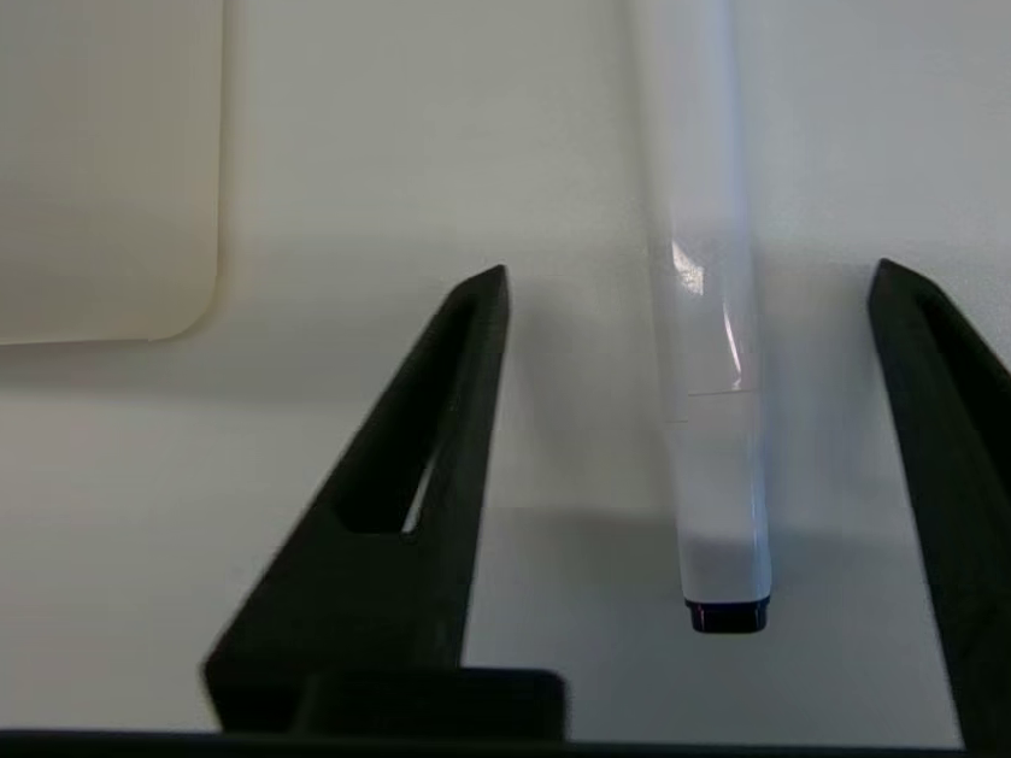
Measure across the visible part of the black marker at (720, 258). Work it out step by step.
True size ≈ 1.8 cm
Endpoints: (662, 263), (752, 256)
Apparent size = √((752 − 662)² + (263 − 256)²) = 90 px
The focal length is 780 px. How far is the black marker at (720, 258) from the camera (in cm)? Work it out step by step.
Distance from the camera = focal length × true size ÷ apparent size = 780 × 1.8 ÷ 90 = 15.6 cm
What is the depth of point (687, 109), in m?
0.155
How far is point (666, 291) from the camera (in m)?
0.151
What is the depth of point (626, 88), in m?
0.162
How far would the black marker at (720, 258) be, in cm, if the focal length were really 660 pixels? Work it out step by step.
Distance from the camera = focal length × true size ÷ apparent size = 660 × 1.8 ÷ 90 = 13.2 cm
